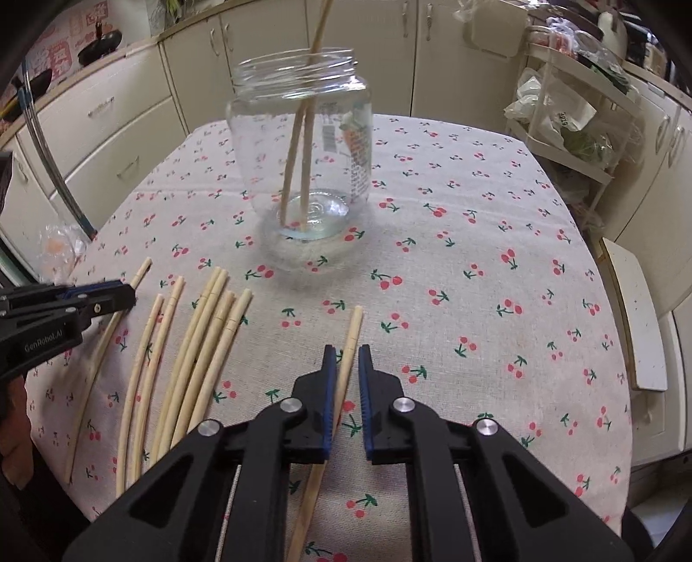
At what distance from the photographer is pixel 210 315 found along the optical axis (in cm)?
14.4

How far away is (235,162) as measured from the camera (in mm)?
251

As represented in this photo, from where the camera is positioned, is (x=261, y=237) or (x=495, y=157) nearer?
(x=261, y=237)

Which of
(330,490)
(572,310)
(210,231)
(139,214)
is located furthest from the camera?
(139,214)

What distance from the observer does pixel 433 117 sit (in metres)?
0.77

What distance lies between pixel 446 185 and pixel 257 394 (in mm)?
216

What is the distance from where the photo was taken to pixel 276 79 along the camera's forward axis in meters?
0.09

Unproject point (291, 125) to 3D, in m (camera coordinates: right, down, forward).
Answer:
(-0.028, -0.080, 0.110)

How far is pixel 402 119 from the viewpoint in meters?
0.29

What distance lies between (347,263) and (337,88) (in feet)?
0.34

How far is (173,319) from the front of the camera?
0.14m

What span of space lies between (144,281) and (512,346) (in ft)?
0.84

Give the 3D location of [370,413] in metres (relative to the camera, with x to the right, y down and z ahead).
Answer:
(0.007, 0.038, 0.076)

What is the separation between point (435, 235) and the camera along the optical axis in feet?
0.58

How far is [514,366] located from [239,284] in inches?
6.72

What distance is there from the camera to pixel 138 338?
135 mm
